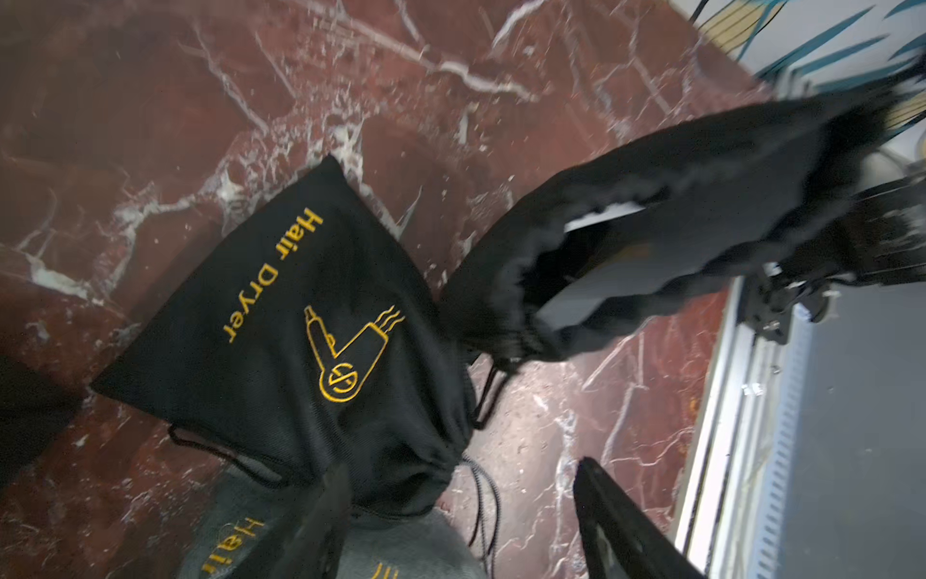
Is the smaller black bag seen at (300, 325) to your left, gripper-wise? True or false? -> true
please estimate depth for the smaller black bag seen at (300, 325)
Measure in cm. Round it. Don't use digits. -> twenty centimetres
